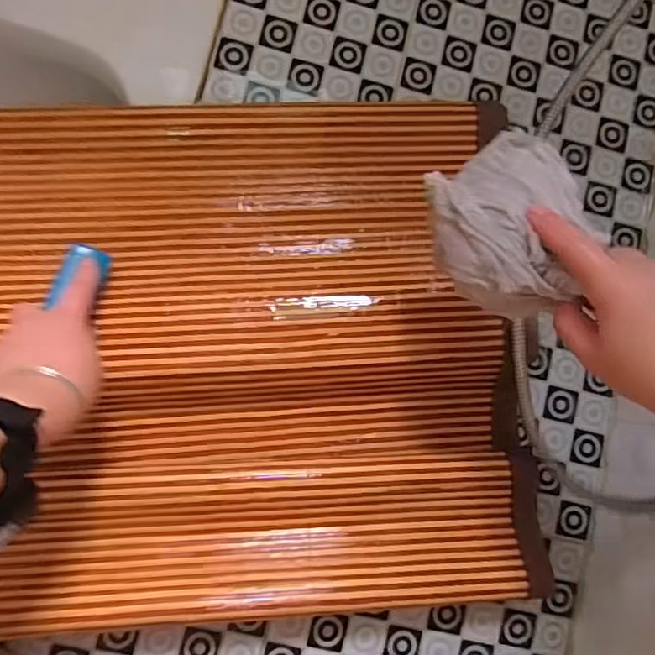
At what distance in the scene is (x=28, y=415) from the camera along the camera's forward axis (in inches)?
13.45

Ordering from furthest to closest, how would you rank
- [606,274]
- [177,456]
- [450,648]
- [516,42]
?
[516,42] → [450,648] → [177,456] → [606,274]

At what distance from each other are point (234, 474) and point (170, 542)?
0.253 feet

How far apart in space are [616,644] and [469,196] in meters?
0.421

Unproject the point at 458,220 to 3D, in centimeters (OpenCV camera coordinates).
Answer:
(9.3, -7.6, 40.9)

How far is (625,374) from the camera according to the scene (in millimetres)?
343

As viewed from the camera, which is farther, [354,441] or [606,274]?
[354,441]

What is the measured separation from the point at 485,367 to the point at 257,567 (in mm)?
277

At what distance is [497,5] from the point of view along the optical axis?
2.072 feet

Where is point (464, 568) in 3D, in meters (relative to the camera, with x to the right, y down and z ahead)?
(0.126, 0.222, 0.532)

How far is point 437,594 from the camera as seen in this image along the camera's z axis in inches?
20.92

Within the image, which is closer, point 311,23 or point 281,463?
point 281,463

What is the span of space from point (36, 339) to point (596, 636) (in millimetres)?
555

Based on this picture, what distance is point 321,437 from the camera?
21.53 inches

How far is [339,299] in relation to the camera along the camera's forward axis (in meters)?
0.548

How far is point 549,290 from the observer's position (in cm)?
38.3

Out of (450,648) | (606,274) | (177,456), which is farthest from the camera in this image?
(450,648)

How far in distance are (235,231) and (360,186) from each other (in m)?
0.131

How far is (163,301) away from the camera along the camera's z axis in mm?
526

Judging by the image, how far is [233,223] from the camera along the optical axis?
55.9cm

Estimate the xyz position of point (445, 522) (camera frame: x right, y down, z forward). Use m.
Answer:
(0.111, 0.183, 0.543)

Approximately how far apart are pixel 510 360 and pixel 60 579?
1.387 feet

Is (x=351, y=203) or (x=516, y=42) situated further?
(x=516, y=42)
